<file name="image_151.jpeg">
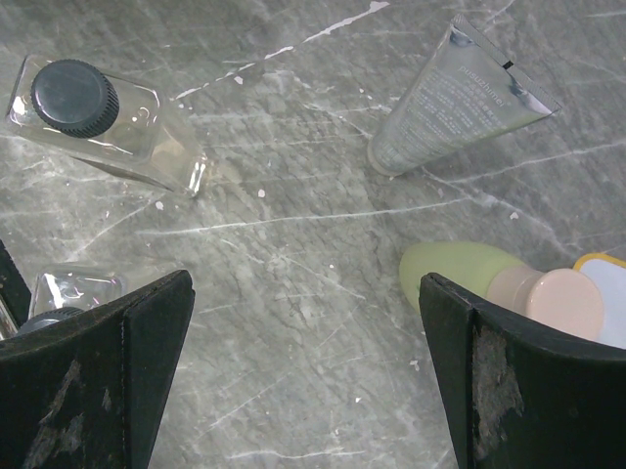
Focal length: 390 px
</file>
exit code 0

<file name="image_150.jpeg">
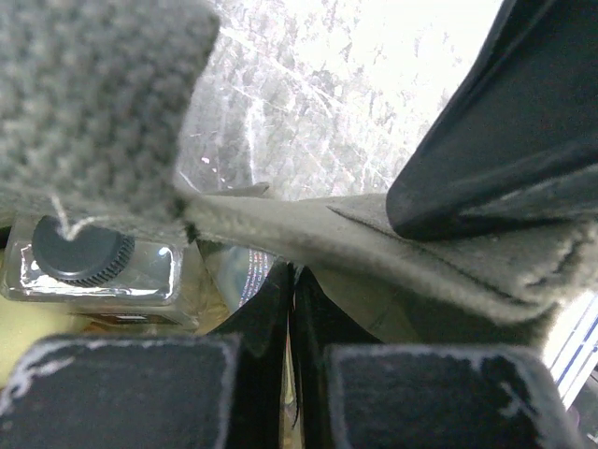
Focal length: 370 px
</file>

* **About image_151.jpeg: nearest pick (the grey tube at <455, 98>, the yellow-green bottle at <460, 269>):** The grey tube.
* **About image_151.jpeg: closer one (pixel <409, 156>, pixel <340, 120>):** Pixel <409, 156>.
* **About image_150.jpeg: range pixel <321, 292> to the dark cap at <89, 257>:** 9.5 cm.
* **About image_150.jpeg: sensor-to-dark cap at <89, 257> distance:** 14.3 cm.
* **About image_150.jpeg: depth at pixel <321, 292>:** 11.1 cm.
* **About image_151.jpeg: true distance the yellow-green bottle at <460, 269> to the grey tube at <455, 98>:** 11.8 cm.
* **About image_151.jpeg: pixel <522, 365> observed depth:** 7.8 cm.
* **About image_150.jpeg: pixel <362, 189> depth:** 33.1 cm.
